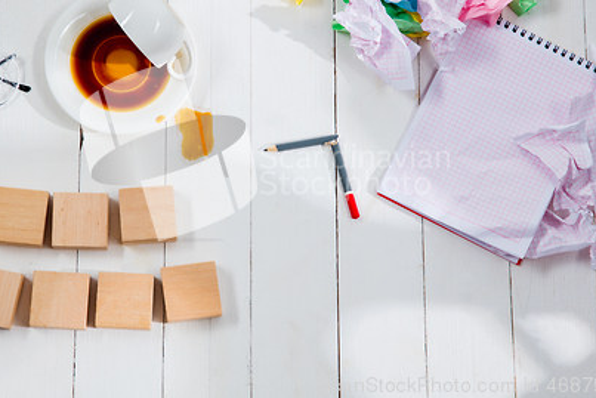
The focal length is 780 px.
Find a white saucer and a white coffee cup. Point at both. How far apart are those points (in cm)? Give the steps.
White saucer: at (86, 105), depth ≈ 77.5 cm
White coffee cup: at (154, 30), depth ≈ 73.2 cm
Gap in the image plane ≈ 10.0 cm
Depth gap = 77.5 − 73.2 = 4.3 cm
Distance = √(gap in the image plane² + depth gap²) = √(10.0² + 4.3²) = 10.9 cm
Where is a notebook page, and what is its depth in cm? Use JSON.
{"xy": [482, 135], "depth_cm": 80.1}
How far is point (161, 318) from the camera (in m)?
0.782
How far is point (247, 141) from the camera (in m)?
0.802
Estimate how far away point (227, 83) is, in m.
0.804
